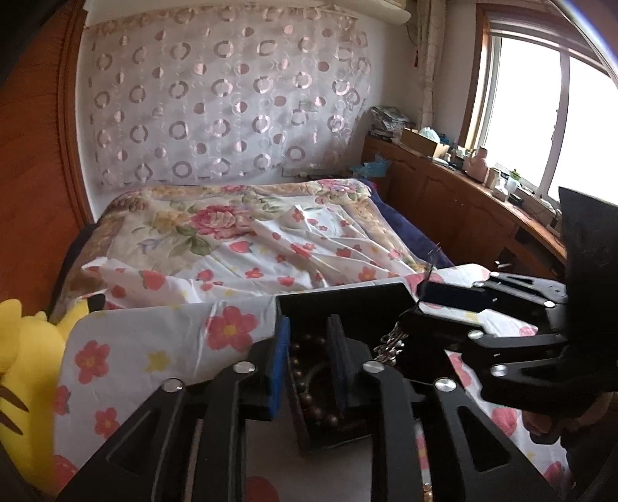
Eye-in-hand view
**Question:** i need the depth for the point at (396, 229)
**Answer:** Estimated at 101.0 cm.

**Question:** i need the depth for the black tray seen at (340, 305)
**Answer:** Estimated at 21.3 cm.

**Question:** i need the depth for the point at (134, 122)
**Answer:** Estimated at 115.2 cm.

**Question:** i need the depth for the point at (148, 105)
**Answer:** Estimated at 112.0 cm.

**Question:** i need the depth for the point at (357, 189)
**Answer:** Estimated at 119.9 cm.

